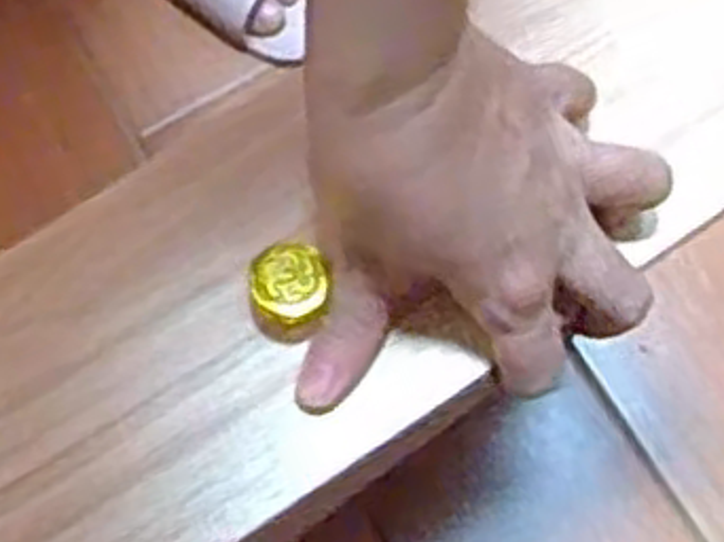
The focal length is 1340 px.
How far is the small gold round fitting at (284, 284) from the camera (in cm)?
40.3
